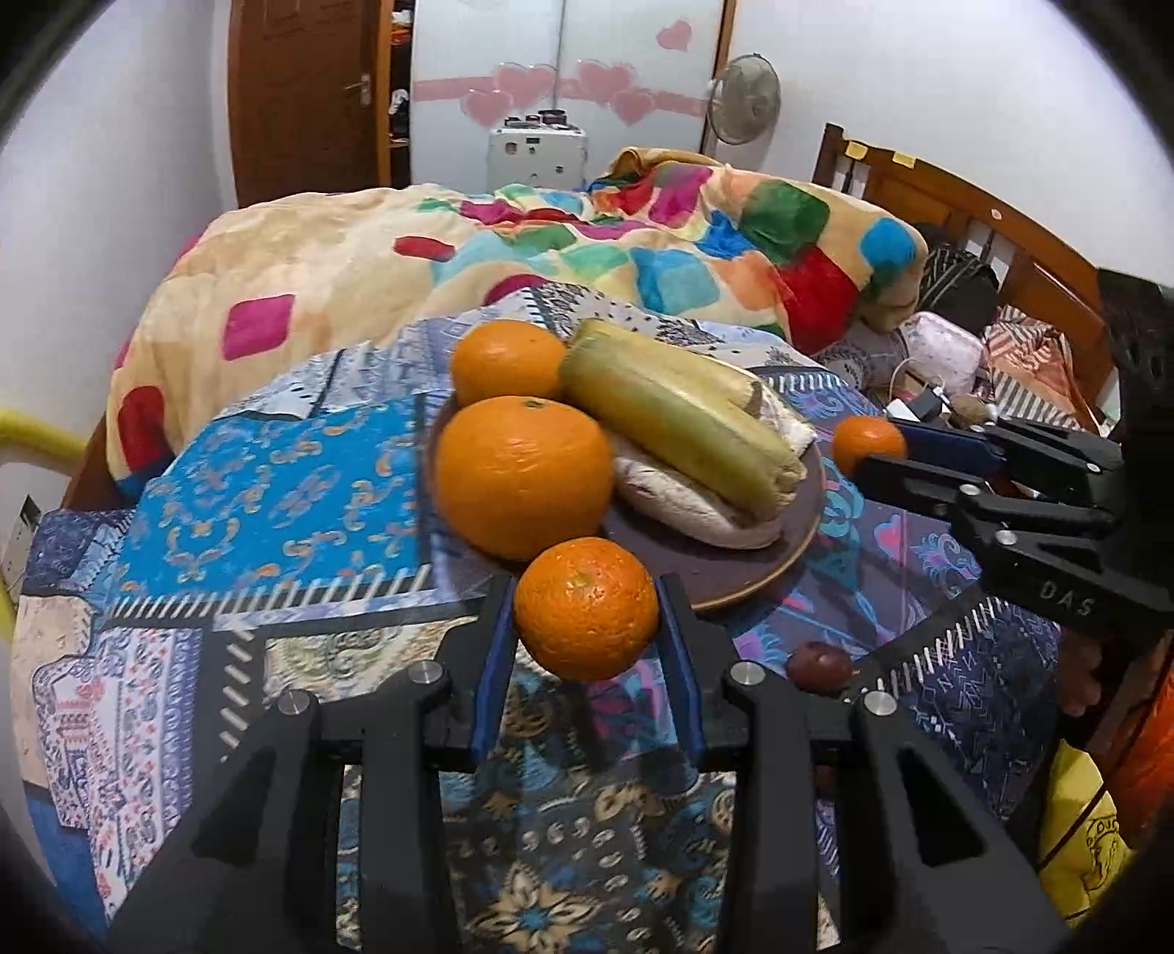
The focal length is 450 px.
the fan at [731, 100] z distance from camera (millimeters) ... 1181
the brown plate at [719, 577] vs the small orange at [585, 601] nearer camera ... small orange
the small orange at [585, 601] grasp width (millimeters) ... 34
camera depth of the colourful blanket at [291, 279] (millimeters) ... 419
